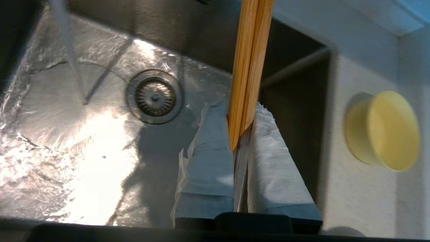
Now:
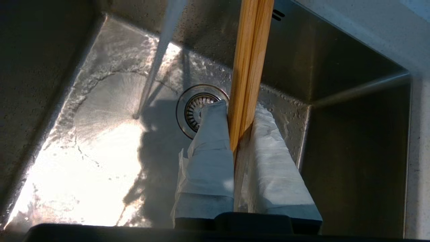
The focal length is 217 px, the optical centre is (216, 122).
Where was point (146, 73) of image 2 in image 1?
[92, 61]
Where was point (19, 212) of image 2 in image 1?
out of view
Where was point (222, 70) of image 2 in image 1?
[170, 54]
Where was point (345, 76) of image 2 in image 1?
[278, 54]
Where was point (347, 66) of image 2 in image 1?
[276, 44]
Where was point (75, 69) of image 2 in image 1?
[15, 59]
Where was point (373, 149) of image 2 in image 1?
[302, 119]
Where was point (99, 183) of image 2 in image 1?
[52, 168]
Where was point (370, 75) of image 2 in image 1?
[298, 51]
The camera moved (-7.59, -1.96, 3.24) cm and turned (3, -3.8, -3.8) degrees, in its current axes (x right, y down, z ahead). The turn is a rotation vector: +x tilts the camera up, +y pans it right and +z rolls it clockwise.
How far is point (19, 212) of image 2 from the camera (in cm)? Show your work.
Same point in image 1: out of view, so can't triangulate
Depth ≈ 33.1 cm
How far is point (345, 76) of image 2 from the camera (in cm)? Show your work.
Same point in image 1: (278, 54)
Lens distortion: small
Without the rotation = (278, 54) rotated by (-3, 3.8, 3.8) degrees = (297, 70)
Parallax in x = 297 - 345 = -48 px
Pixels from centre = 297 - 216 = 81 px
Depth = (focal length · move right - pixels from centre · move ahead) / parallax = (217 · (-7.59) - 81 · 3.24) / (-48) = (-1647.03 - 262.44) / (-48) = -1909.47 / (-48) = 39.8 cm
